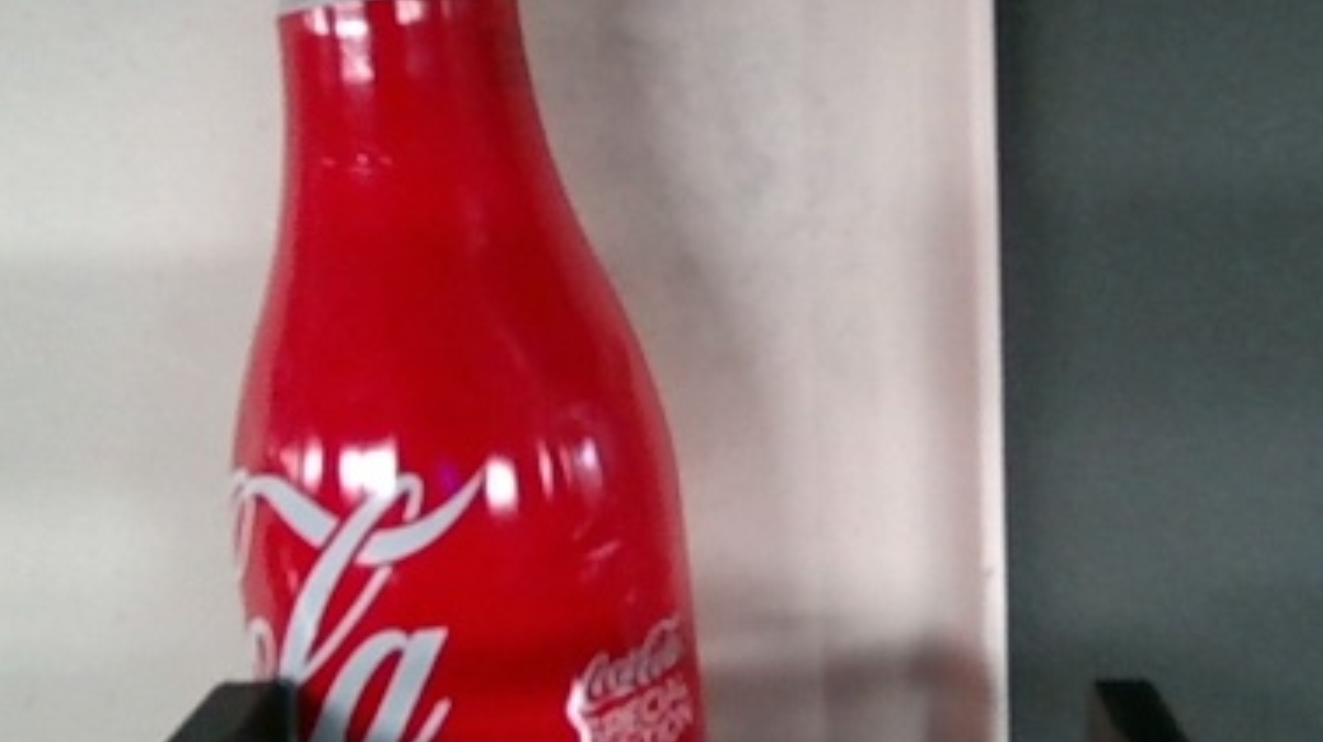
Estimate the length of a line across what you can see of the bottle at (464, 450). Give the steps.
True size ≈ 4.6 cm
Opposite edges: (234, 479), (661, 426)
Size in the image = √((661 - 234)² + (479 - 426)²) = 430 px
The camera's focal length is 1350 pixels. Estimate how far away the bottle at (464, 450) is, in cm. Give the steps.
Distance from the camera = focal length × true size / size in the image = 1350 × 4.6 / 430 = 14.4 cm
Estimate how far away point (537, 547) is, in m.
0.137
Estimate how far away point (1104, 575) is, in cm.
19.3
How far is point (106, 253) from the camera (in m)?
0.190
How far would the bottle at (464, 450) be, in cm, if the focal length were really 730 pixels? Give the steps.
Distance from the camera = focal length × true size / size in the image = 730 × 4.6 / 430 = 7.8 cm
